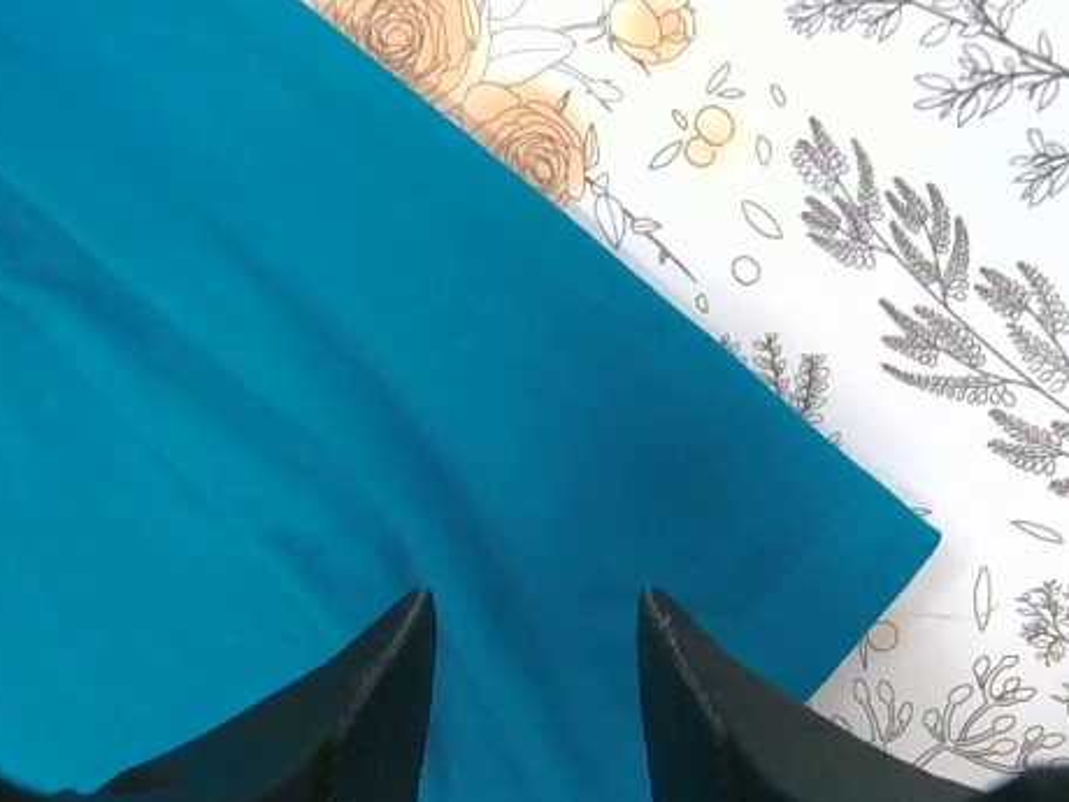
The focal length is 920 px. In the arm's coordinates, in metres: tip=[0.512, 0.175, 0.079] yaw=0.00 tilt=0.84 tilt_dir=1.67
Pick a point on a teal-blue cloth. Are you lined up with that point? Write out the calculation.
Teal-blue cloth: pixel (198, 354)
Where the gripper would land if lowered vertically: (567, 565)
Gap right in the picture ~ -0.087 m
Gap up in the picture ~ 0.049 m
Picture right, in the arm's axes = (cos(yaw), sin(yaw)) = (cos(0.00), sin(0.00)) = (1.000, 0.000)
Picture up, in the arm's axes = (-sin(yaw), cos(yaw)) = (0.000, 1.000)
Move = gap right * picture right + gap up * picture up = -0.087 * (1.000, 0.000) + 0.049 * (0.000, 1.000) = (-0.087, 0.049) m
New position = tip + move = (0.512, 0.175) + (-0.087, 0.049) = (0.425, 0.224) m
Length of the move = sqrt((-0.087)**2 + 0.049**2) = 0.100 m
Lined up (within 0.02 m)? 0.100 >= 0.02, so no
